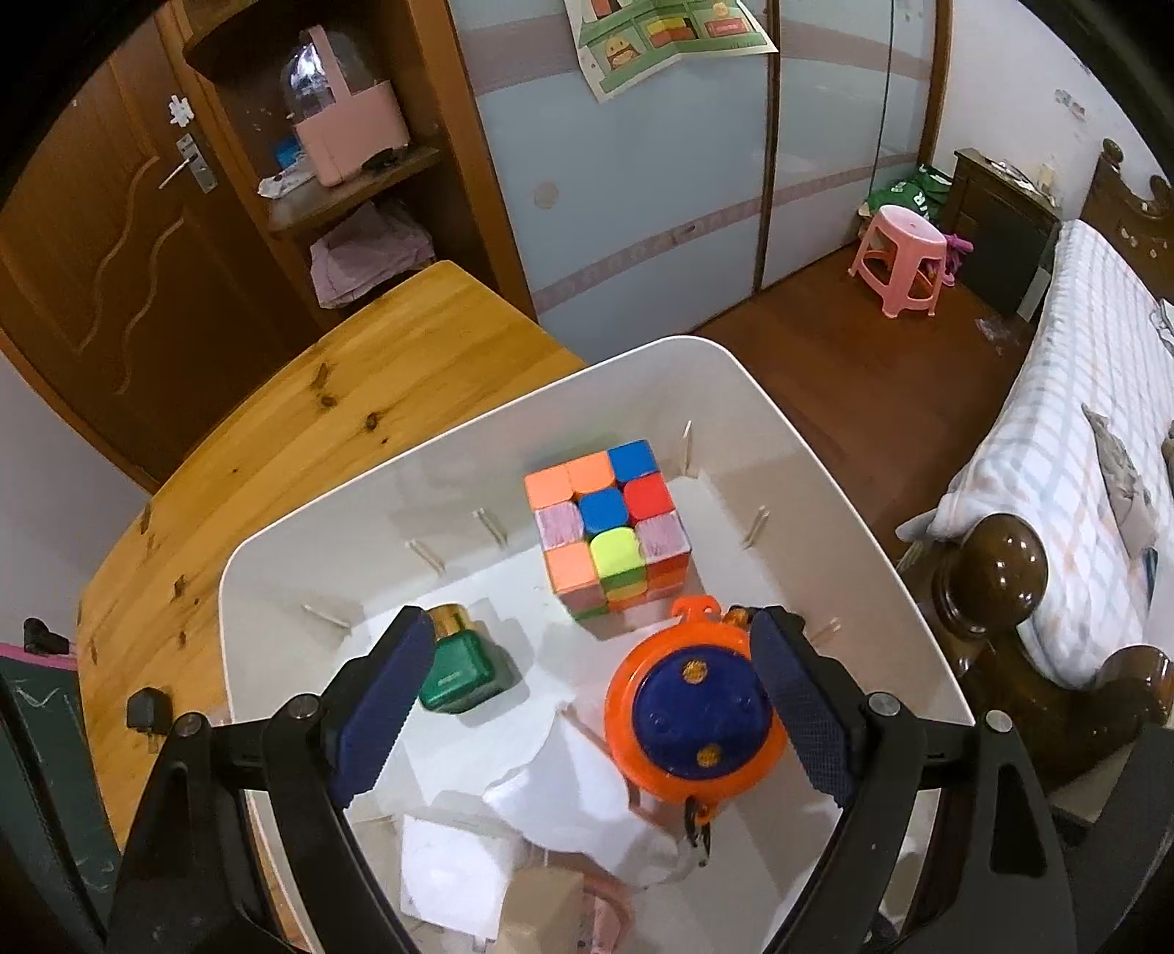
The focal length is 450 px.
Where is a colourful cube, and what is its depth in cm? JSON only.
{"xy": [617, 551], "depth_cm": 17.1}
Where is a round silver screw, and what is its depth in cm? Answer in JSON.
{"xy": [882, 704], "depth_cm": 6.8}
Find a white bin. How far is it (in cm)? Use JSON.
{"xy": [340, 558], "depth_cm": 19.3}
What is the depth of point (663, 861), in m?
0.137
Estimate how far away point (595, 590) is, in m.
0.175
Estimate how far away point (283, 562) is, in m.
0.176
